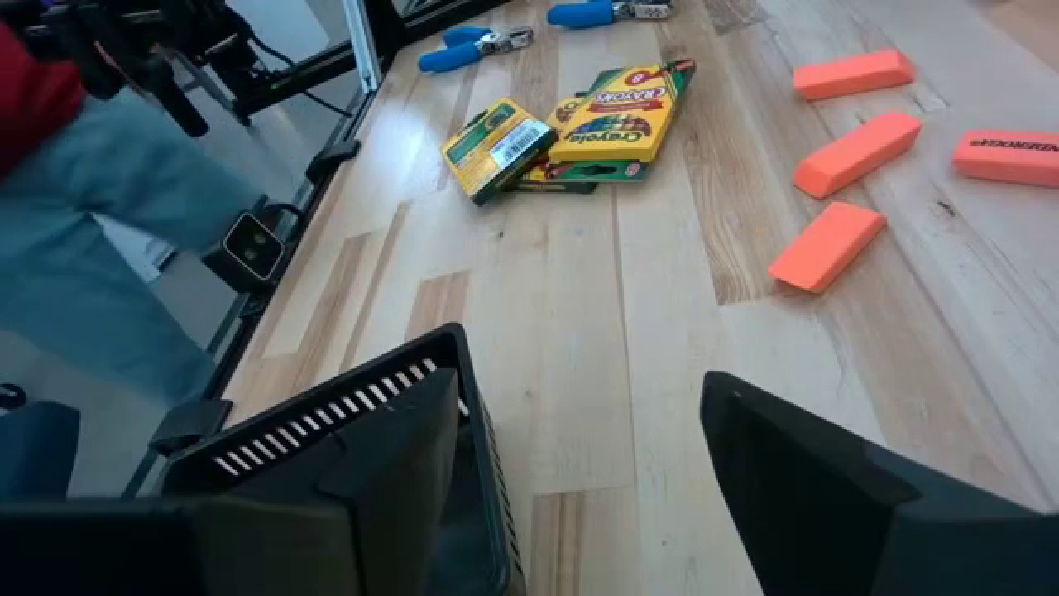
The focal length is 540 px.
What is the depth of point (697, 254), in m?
0.269
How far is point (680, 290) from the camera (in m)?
0.258
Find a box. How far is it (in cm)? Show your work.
Location: (502, 143)
Opposite edges: (457, 177), (532, 117)
Span in pixels = sqrt((532 - 457)^2 + (177 - 117)^2) = 96 px
Physical span: about 6.8 cm
Distance from the camera = focal length * physical span / span in pixels = 540 * 6.8 / 96 = 38.2 cm
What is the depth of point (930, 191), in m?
0.240
